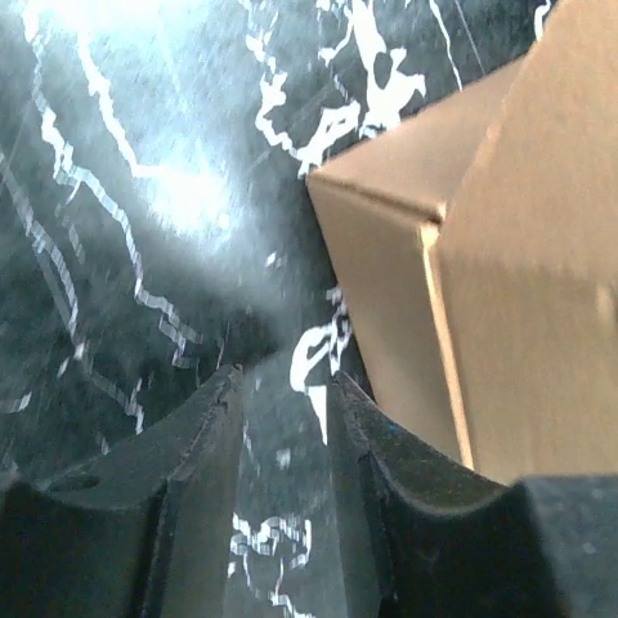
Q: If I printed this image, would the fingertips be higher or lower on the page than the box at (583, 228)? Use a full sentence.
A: The fingertips are lower in the image.
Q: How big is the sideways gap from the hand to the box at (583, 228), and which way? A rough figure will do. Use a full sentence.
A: The lateral shift required before the jaws line up with the box is 2 inches right.
